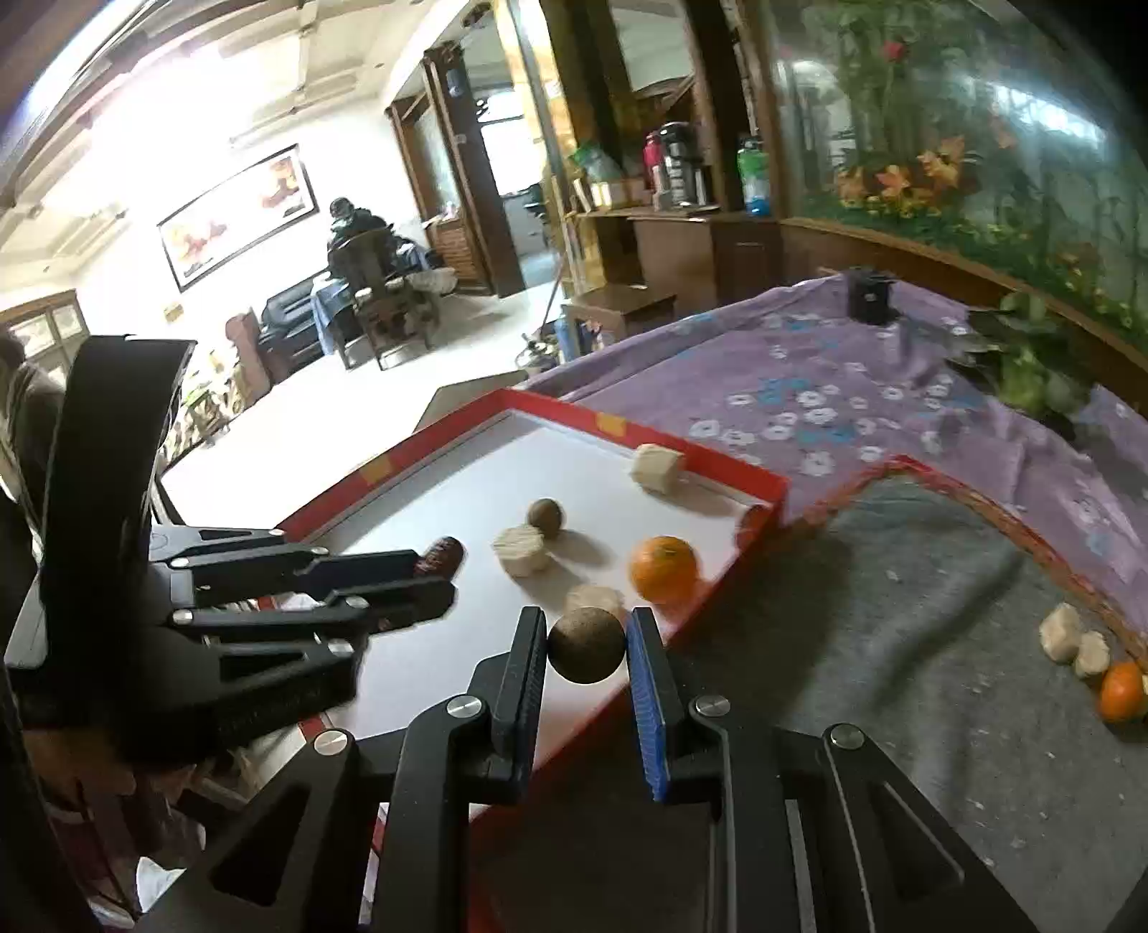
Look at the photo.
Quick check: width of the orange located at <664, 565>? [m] 0.032 meters
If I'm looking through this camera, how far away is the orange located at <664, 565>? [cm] 19.6 centimeters
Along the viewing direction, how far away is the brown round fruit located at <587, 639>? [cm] 11.9 centimeters
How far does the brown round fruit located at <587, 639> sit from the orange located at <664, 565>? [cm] 8.5 centimeters
